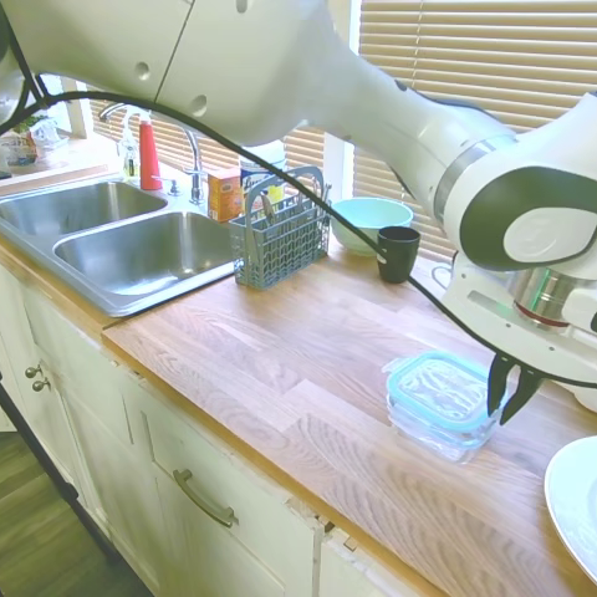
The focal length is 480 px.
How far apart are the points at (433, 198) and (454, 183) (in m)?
0.030
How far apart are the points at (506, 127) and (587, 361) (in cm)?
22.2
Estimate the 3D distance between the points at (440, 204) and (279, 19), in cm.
19.0
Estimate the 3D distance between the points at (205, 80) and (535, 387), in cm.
42.9
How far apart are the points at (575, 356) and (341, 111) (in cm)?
30.0
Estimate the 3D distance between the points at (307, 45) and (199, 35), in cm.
5.7
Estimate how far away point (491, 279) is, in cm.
47.2
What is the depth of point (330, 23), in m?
0.264
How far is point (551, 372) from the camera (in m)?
0.463
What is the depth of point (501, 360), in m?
0.507
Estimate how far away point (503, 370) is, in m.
0.511
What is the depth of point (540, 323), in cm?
45.4
